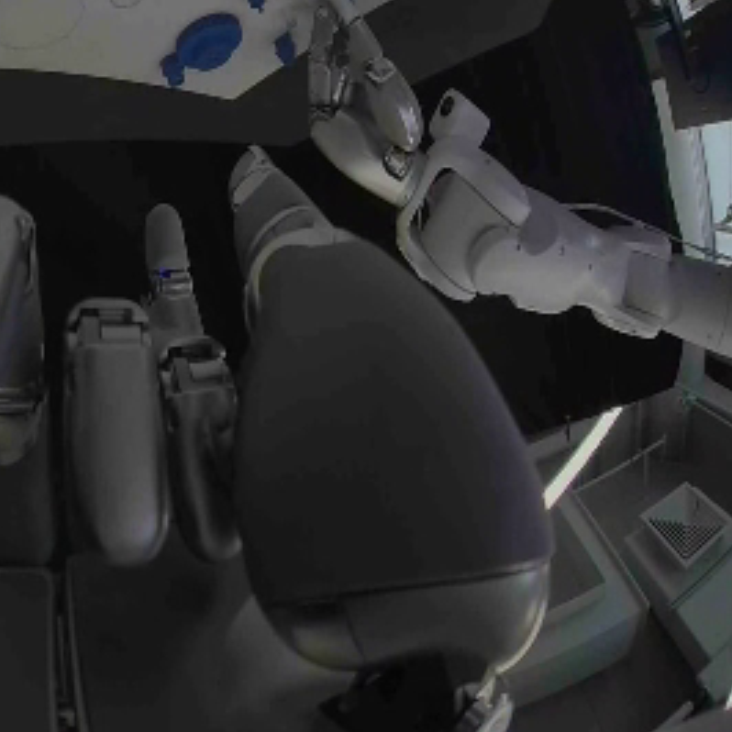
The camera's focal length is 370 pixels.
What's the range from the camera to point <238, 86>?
Roughly 374 millimeters from the viewpoint.
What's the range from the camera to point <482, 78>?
Roughly 1080 millimeters from the viewpoint.
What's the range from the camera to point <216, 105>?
Roughly 403 millimeters from the viewpoint.
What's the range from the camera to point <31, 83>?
Roughly 165 millimeters from the viewpoint.
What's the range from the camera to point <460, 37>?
Roughly 509 millimeters from the viewpoint.
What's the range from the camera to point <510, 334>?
Roughly 1259 millimeters from the viewpoint.
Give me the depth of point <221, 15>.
Approximately 224 millimeters.
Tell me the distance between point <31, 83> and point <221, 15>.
166 millimeters or so.
